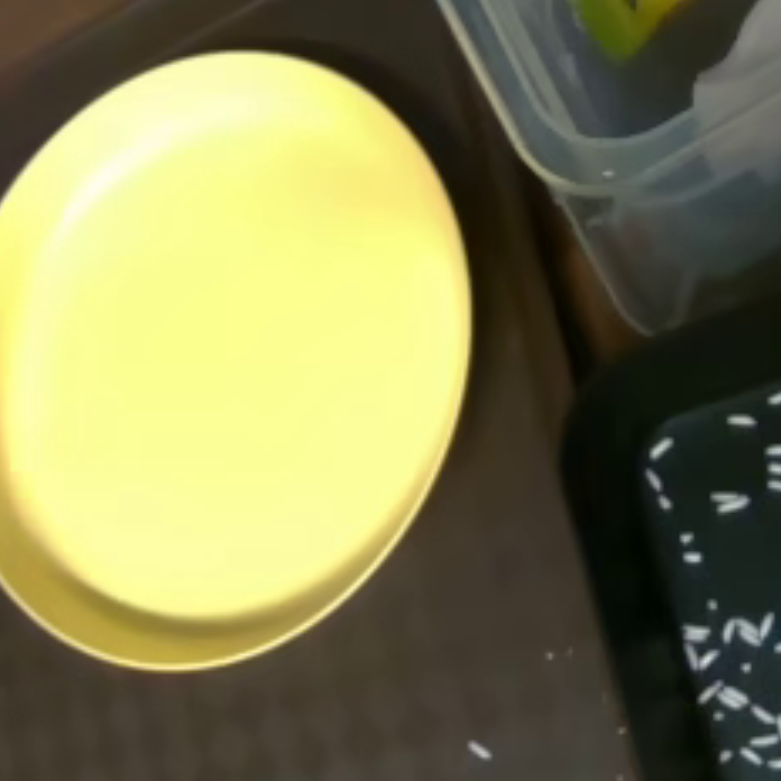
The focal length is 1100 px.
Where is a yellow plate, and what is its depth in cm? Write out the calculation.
Location: (213, 334)
Endpoints: (107, 658), (306, 61)
Size in pixels = sqrt((306 - 107)^2 + (658 - 61)^2) = 629 px
Real size: about 18.7 cm
Depth = focal length * real size / size in pixels = 1100 * 18.7 / 629 = 32.7 cm
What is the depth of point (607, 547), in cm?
28.0
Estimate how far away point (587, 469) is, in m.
0.28
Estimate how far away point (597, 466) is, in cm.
28.4
